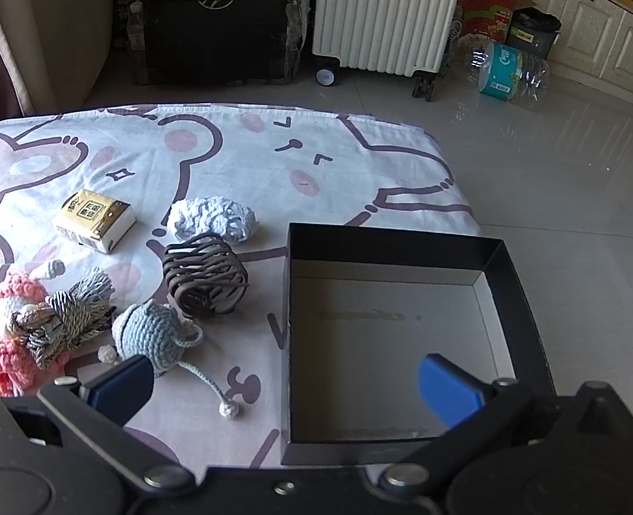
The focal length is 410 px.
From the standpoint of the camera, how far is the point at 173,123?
0.52m

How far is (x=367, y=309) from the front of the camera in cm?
36.2

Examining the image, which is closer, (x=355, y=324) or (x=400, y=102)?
(x=355, y=324)

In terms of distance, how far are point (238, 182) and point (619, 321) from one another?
0.72 m

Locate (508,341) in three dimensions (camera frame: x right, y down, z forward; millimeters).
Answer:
(168, 73, 324)

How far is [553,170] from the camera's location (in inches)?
35.93

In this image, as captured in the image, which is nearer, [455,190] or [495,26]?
[455,190]

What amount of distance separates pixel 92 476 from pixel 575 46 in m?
1.99

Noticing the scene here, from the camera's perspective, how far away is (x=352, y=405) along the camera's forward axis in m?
0.30

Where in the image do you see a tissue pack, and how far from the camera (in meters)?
[94, 217], 0.362 meters

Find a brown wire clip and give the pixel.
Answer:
(203,279)

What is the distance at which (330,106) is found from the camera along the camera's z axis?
0.94 meters

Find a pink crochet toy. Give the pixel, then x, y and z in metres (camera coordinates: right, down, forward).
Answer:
(10,347), at (-0.227, 0.068, 0.240)

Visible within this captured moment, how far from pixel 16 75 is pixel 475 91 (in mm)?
1185

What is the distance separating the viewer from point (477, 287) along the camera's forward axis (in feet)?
1.28

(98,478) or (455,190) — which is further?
(455,190)

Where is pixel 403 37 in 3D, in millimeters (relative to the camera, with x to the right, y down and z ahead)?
(226, -552, 914)

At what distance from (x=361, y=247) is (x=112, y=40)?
1035mm

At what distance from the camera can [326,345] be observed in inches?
13.13

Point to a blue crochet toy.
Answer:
(151, 328)

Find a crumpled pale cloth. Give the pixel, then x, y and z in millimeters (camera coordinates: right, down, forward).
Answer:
(212, 217), at (-93, -36, 361)

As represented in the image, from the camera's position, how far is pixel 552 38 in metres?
1.13

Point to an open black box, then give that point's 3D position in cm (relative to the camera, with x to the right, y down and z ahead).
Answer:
[397, 243], at (7.0, -1.2, 34.8)
